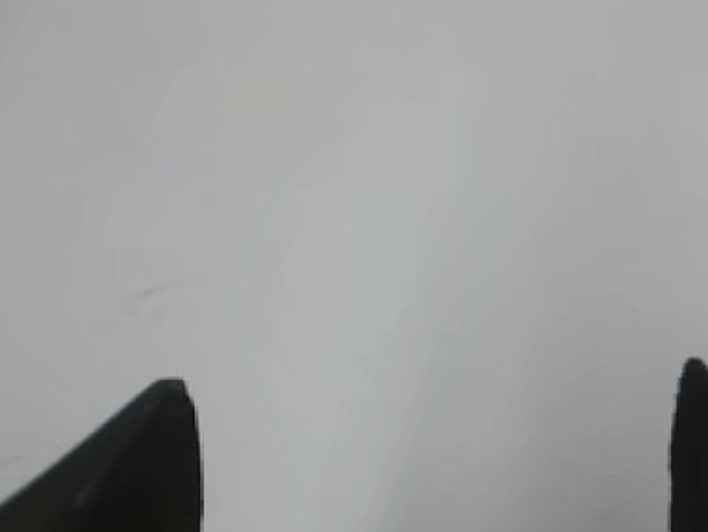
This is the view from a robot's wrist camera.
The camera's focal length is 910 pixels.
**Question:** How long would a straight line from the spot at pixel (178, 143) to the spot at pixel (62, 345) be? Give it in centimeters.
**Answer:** Around 10 centimeters.

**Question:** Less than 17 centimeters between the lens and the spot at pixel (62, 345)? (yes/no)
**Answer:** No.

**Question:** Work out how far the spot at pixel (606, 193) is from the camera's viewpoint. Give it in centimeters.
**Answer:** Around 37 centimeters.

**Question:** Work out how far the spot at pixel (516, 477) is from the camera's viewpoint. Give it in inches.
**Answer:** Around 12 inches.

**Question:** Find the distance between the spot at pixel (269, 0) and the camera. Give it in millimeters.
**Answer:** Around 438 millimeters.

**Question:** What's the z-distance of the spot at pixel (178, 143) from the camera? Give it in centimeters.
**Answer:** Around 39 centimeters.

